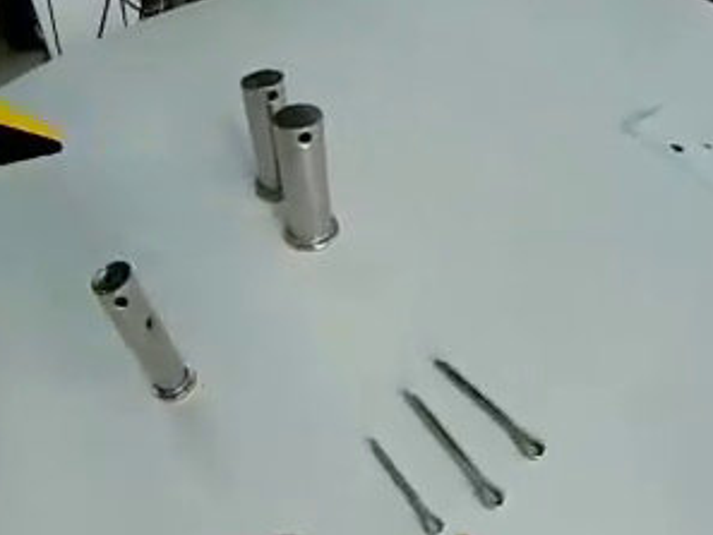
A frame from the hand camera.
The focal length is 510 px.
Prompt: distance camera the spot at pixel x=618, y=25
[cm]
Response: 45.4 cm

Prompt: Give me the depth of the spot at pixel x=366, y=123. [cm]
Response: 30.1 cm

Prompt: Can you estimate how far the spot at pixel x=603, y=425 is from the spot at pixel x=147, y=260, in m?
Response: 0.211 m

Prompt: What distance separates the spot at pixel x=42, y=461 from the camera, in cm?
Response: 16.0 cm

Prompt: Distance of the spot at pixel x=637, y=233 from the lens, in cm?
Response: 23.4 cm

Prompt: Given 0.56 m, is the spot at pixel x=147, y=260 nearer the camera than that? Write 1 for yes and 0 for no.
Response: 1

